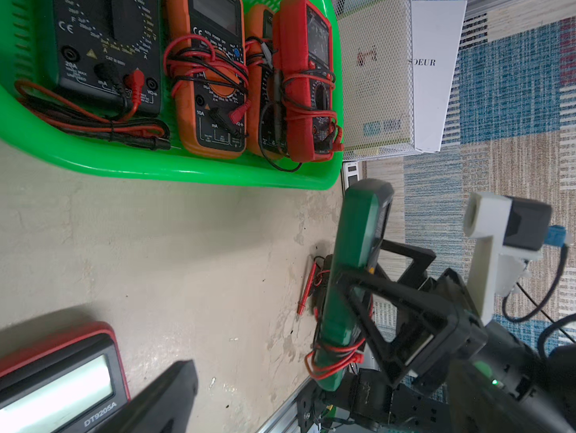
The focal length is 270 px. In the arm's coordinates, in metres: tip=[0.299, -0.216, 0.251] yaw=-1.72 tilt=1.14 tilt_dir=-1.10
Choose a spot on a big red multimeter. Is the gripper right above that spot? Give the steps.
Big red multimeter: at (34, 403)
Where the gripper would land: (69, 306)
Offset right in the image ≈ -0.023 m
Offset up in the image ≈ -0.051 m
Image right, in the arm's axes = (cos(yaw), sin(yaw)) = (cos(-1.72), sin(-1.72)) = (-0.149, -0.989)
Image up, in the arm's axes = (-sin(yaw), cos(yaw)) = (0.989, -0.149)
Move = offset right × image right + offset up × image up = -0.023 × (-0.149, -0.989) + (-0.051) × (0.989, -0.149) = (-0.047, 0.030) m
Goal = tip + move = (0.299, -0.216) + (-0.047, 0.030) = (0.252, -0.186) m
Distance to move = √((-0.047)² + 0.030²) = 0.056 m
Lined up (within 0.02 m)? 0.056 ≥ 0.02, so no
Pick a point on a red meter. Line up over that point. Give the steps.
Red meter: at (302, 34)
Where the gripper would land: (69, 306)
Offset right in the image ≈ 0.144 m
Offset up in the image ≈ 0.262 m
Image right, in the arm's axes = (cos(yaw), sin(yaw)) = (cos(-1.72), sin(-1.72)) = (-0.149, -0.989)
Image up, in the arm's axes = (-sin(yaw), cos(yaw)) = (0.989, -0.149)
Move = offset right × image right + offset up × image up = 0.144 × (-0.149, -0.989) + 0.262 × (0.989, -0.149) = (0.238, -0.181) m
Goal = tip + move = (0.299, -0.216) + (0.238, -0.181) = (0.537, -0.397) m
Distance to move = √(0.238² + (-0.181)²) = 0.299 m
Lined up to begin with (within 0.02 m)? 0.299 ≥ 0.02, so no
